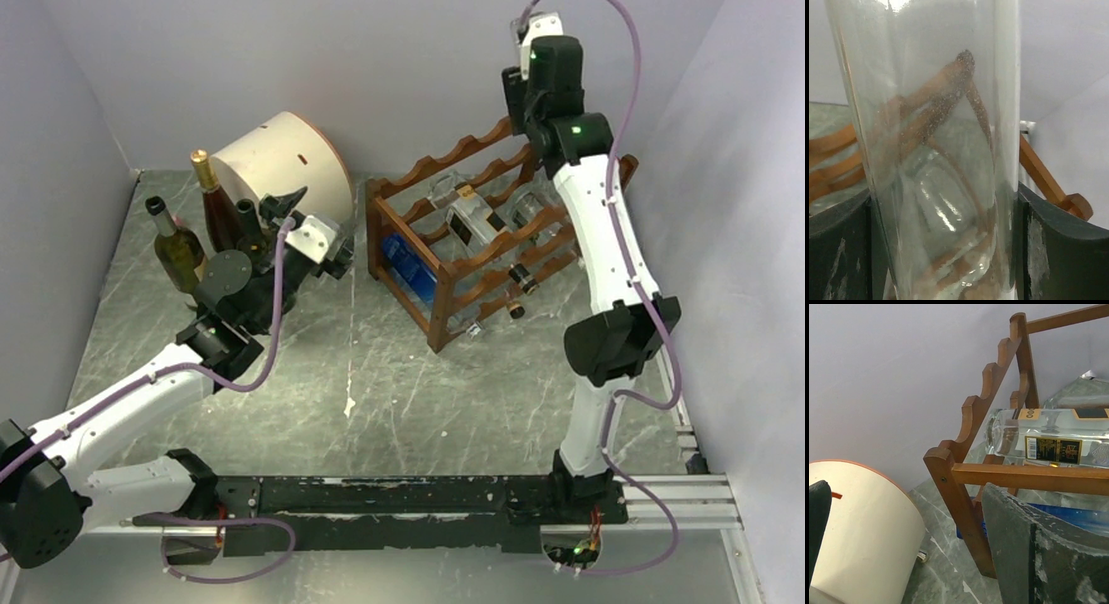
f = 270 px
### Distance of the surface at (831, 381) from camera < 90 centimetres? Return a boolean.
true

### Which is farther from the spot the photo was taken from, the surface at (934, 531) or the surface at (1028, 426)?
the surface at (934, 531)

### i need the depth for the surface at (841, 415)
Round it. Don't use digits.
fifty-one centimetres

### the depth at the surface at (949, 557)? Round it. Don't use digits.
forty-nine centimetres

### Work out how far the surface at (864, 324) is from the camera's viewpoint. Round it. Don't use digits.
forty-eight centimetres

